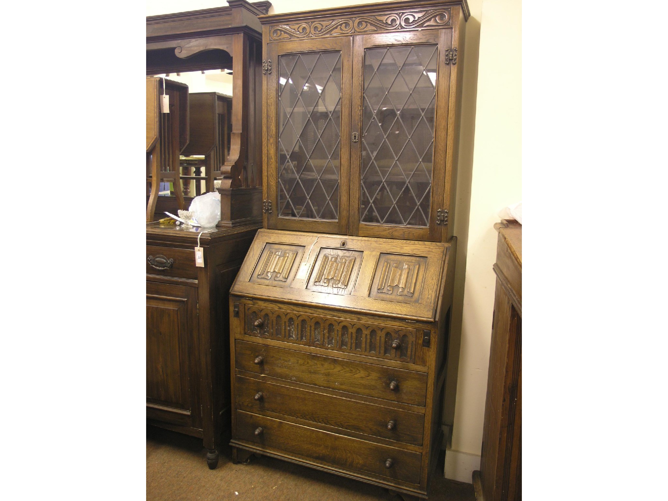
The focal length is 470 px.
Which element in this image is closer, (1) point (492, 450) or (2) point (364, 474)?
(1) point (492, 450)

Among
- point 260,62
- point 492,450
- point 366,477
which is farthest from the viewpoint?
point 260,62

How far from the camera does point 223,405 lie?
2277mm

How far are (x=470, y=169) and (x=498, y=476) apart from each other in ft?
4.36

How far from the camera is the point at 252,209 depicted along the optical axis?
2.45 m

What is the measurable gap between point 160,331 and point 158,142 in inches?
38.8

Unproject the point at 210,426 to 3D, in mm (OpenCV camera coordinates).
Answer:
(-581, 827, 2201)

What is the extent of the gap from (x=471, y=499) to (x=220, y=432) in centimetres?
119

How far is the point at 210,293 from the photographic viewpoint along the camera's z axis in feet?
6.93

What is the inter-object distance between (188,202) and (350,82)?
126 cm

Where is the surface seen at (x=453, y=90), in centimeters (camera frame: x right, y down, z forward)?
(48, -64, 189)

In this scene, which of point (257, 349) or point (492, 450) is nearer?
point (492, 450)

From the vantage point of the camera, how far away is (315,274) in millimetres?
2037

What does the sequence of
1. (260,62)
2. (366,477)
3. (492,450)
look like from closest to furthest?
(492,450) < (366,477) < (260,62)

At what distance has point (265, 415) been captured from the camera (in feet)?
6.98

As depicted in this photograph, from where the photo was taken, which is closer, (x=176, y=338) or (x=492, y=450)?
(x=492, y=450)

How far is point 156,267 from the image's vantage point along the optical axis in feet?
7.18

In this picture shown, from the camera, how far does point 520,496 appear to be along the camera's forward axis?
142 centimetres

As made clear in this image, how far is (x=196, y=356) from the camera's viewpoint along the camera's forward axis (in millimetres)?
2178

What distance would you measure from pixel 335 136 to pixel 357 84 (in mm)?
247

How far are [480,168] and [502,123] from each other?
20 centimetres

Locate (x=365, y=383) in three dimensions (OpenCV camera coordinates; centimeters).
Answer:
(13, 54, 191)

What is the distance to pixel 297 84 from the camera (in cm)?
216
